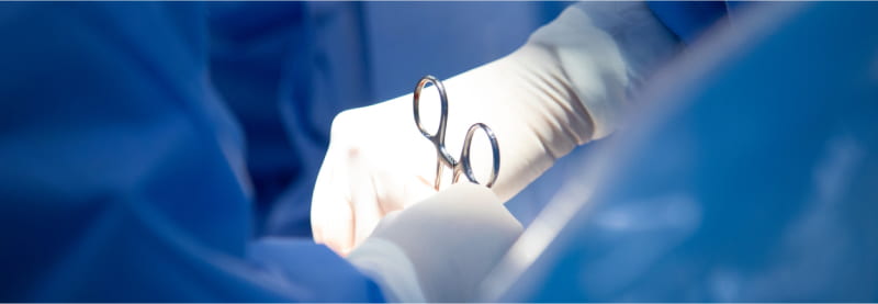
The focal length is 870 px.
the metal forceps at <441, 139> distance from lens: 441 millimetres
